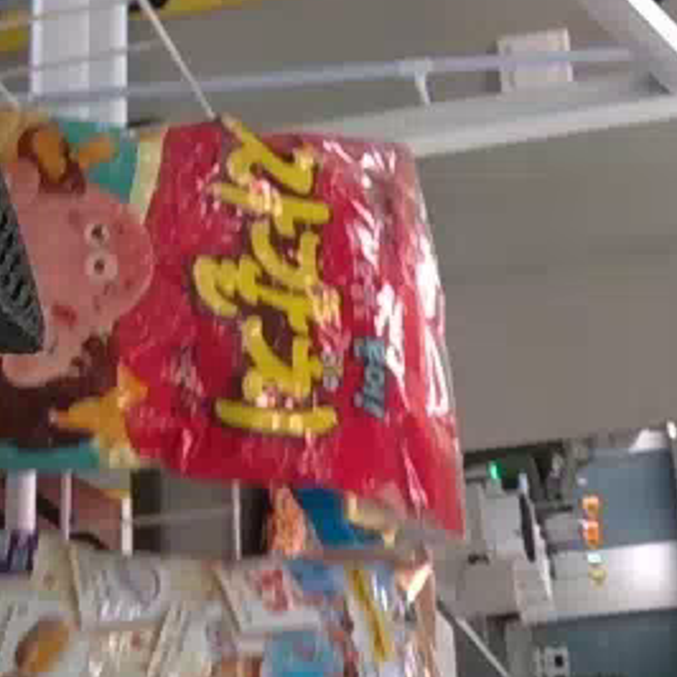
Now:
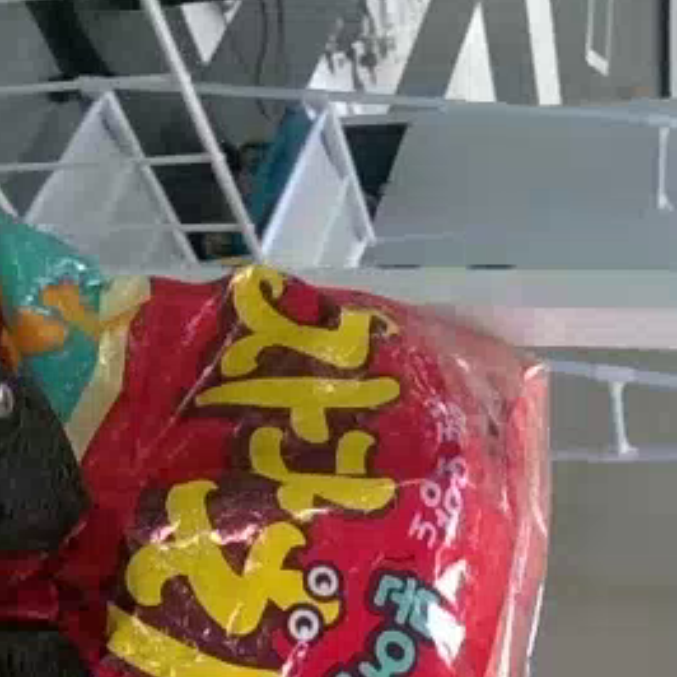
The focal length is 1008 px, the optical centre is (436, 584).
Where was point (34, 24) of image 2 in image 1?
out of view
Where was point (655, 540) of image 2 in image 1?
[484, 218]
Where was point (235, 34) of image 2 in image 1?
out of view
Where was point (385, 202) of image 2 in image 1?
out of view
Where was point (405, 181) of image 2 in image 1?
out of view
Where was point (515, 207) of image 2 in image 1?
out of view
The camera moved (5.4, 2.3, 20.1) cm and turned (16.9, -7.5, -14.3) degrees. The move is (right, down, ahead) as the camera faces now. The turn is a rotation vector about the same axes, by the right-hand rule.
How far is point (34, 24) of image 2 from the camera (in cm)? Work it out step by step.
Same point in image 1: out of view, so can't triangulate
Estimated depth ~ 166.6 cm
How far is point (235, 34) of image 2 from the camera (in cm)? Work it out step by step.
Same point in image 1: out of view, so can't triangulate
Estimated depth ~ 226.5 cm
